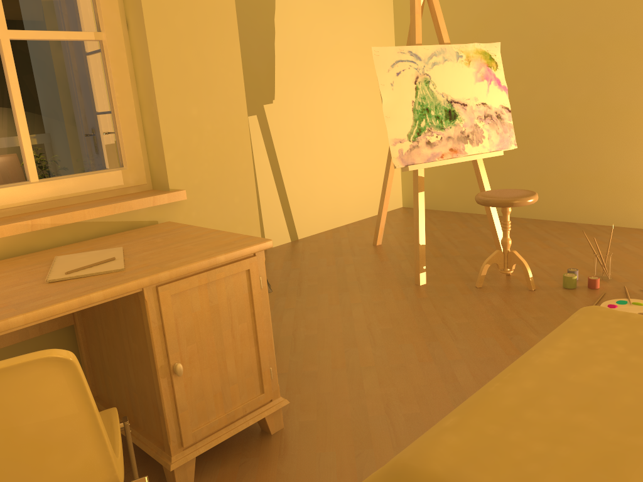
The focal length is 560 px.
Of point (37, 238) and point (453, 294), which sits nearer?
point (37, 238)

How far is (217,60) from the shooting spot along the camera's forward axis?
8.09 feet

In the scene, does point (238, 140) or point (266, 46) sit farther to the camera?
point (266, 46)

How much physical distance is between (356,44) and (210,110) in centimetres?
301

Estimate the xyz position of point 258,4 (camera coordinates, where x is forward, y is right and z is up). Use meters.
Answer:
(4.28, -0.48, 1.82)

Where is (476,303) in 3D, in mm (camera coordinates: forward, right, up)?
(3094, 860, -347)

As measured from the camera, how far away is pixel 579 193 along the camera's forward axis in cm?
457

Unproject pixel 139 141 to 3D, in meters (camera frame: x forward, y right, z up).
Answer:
(2.39, -0.78, 0.43)

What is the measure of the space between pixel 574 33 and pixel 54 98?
3843 mm

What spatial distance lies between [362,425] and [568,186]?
3.40m

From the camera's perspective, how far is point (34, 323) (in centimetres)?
140

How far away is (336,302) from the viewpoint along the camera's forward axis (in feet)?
10.8

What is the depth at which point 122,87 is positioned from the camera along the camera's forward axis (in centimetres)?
231

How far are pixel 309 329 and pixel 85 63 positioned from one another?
1628mm

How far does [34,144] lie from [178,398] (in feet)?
3.77

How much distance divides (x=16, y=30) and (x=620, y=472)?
227 cm

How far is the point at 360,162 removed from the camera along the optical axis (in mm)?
5332

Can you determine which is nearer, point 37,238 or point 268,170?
point 37,238

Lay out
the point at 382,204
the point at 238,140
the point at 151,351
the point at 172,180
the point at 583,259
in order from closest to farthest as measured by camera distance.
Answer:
the point at 151,351 → the point at 172,180 → the point at 238,140 → the point at 583,259 → the point at 382,204

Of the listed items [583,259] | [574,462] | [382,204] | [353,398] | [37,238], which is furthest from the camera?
[382,204]

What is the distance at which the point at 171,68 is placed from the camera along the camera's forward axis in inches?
91.1

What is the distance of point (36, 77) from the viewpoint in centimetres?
210

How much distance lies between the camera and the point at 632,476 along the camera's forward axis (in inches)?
41.5
